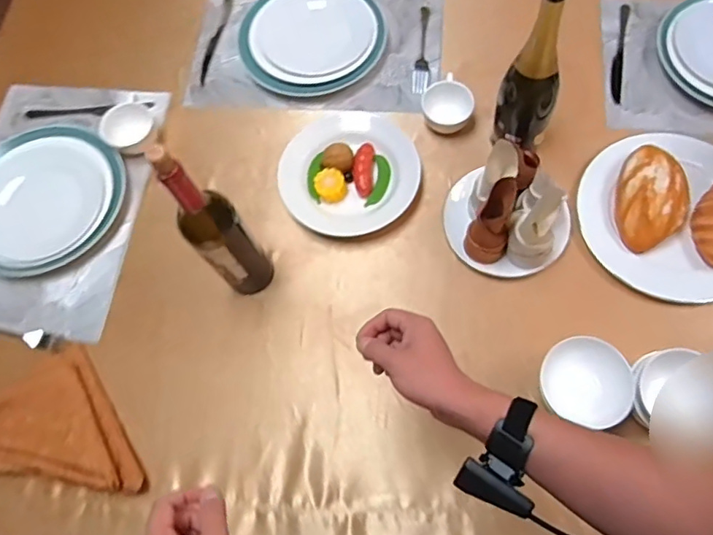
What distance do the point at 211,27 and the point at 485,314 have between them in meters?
0.763

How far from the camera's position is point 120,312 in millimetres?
885

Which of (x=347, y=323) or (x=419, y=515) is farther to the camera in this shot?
(x=347, y=323)

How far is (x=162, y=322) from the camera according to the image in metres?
0.874

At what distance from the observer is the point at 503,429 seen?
47.8 cm

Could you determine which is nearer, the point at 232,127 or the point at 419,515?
the point at 419,515

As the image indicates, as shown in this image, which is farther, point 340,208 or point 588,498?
point 340,208

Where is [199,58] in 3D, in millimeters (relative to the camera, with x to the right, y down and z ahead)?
(-291, -392, 1048)

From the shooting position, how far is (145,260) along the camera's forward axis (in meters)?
0.905

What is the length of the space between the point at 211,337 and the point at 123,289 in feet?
0.548

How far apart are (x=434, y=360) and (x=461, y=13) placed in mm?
779

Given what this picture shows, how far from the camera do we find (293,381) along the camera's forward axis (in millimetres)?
807

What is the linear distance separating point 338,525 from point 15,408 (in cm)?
47.9

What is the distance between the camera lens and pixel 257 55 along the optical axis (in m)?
0.998

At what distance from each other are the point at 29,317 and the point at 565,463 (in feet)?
2.679

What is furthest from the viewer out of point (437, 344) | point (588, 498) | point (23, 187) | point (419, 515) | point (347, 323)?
point (23, 187)

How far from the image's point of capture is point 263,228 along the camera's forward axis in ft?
2.933

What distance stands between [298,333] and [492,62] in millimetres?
583

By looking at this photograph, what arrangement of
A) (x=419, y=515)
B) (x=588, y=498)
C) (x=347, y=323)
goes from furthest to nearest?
1. (x=347, y=323)
2. (x=419, y=515)
3. (x=588, y=498)

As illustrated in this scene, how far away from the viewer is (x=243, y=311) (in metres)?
0.860

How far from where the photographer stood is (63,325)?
2.881 ft

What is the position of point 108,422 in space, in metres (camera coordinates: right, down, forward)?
(-0.345, 0.217, 0.806)

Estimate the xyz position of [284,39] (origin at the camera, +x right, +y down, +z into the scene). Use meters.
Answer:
(-0.125, -0.401, 0.971)
